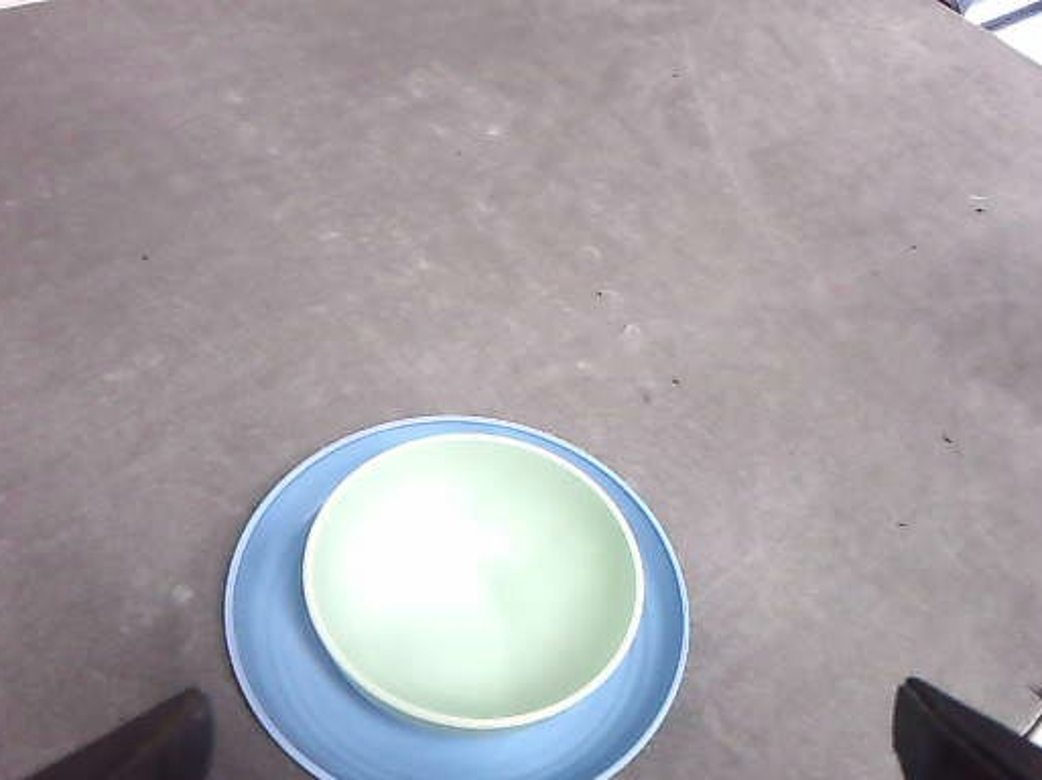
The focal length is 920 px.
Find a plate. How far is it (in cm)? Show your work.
Position in the image: (648, 659)
Edge pixels: (224, 620), (689, 620)
Size in pixels = 689 - 224 = 465 px
Physical size ≈ 20.4 cm
Distance from the camera = focal length · physical size / size in pixels = 920 · 20.4 / 465 = 40.4 cm
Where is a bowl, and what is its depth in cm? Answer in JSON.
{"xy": [474, 579], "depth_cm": 43.3}
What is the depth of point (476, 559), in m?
0.438
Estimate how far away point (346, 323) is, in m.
0.524
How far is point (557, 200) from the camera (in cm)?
62.8
